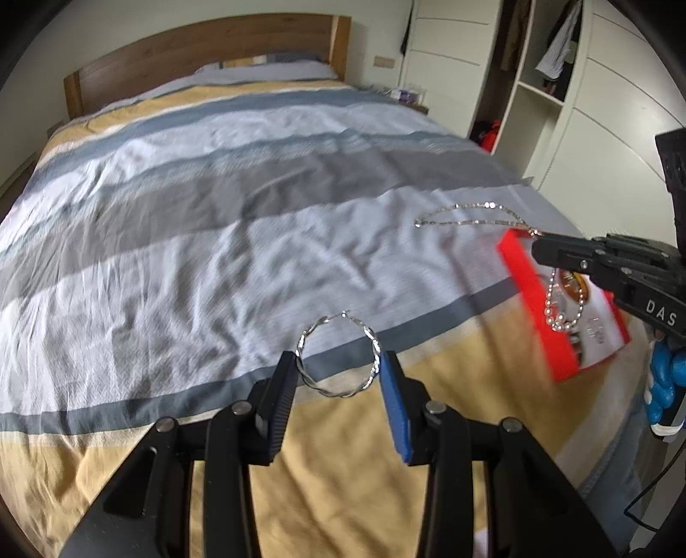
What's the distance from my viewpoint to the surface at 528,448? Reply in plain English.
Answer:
The camera is separated from the surface at 528,448 by 48mm.
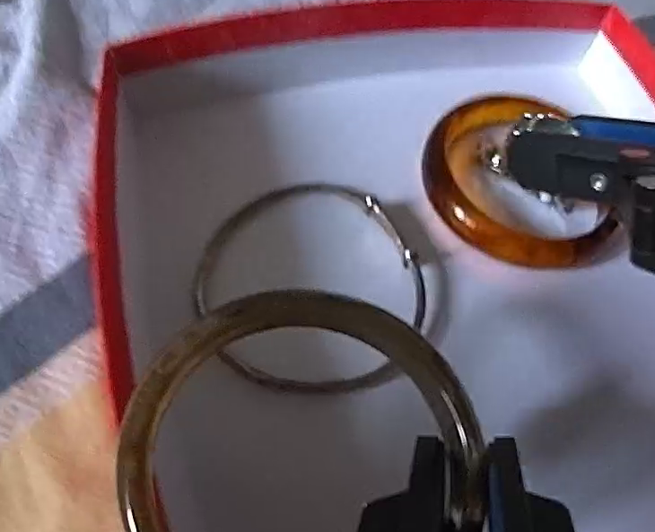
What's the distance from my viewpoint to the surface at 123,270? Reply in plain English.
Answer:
The camera is separated from the surface at 123,270 by 142mm.
